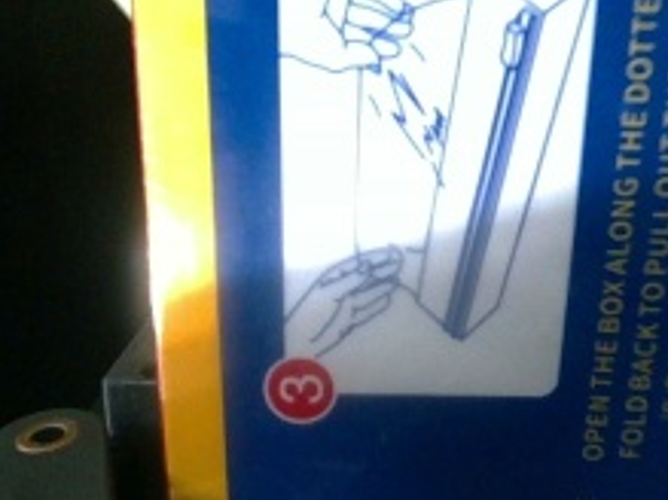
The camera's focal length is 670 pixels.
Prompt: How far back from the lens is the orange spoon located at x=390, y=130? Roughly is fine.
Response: I can't find the orange spoon in this picture.

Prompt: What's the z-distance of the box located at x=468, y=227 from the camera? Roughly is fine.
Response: Approximately 6 cm

